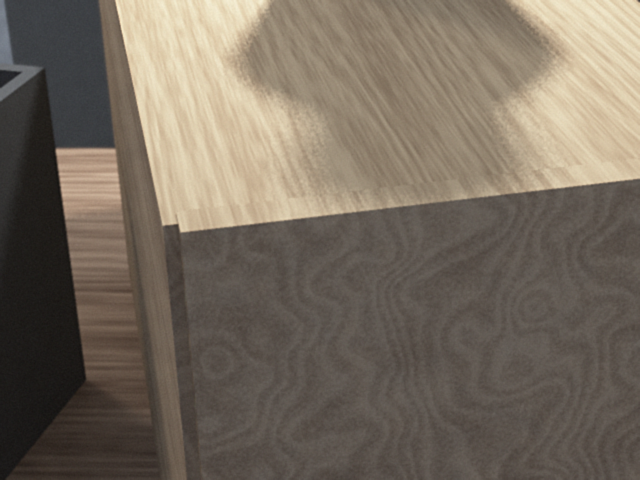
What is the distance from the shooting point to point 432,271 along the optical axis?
320 millimetres

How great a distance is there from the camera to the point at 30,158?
617 mm

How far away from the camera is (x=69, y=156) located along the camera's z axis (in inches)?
37.11

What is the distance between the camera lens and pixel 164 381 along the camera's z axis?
0.418 m

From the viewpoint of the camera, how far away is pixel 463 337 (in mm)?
330

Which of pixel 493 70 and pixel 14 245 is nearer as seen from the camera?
pixel 493 70

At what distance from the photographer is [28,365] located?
63.8 centimetres

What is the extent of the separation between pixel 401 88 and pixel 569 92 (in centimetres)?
4.5

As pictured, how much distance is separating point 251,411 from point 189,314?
0.104ft

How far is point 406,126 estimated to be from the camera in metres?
0.351

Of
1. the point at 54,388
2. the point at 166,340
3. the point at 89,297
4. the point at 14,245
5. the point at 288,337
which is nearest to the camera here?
the point at 288,337

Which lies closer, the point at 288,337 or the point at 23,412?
the point at 288,337

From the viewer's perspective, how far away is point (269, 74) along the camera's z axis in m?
0.385

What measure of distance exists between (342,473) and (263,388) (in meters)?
0.034

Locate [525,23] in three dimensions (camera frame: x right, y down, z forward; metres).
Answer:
(0.062, -0.066, 0.416)

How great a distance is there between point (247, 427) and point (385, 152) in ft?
0.246

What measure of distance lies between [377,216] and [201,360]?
0.175 feet

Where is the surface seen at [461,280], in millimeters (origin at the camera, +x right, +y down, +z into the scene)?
(33, 10, 323)

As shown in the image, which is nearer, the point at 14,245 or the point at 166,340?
the point at 166,340

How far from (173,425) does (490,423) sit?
9.5 centimetres

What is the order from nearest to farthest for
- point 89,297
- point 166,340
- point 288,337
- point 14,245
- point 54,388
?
point 288,337, point 166,340, point 14,245, point 54,388, point 89,297

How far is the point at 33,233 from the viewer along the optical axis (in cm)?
62.8

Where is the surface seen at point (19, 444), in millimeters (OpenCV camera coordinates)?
(-140, 95, 639)
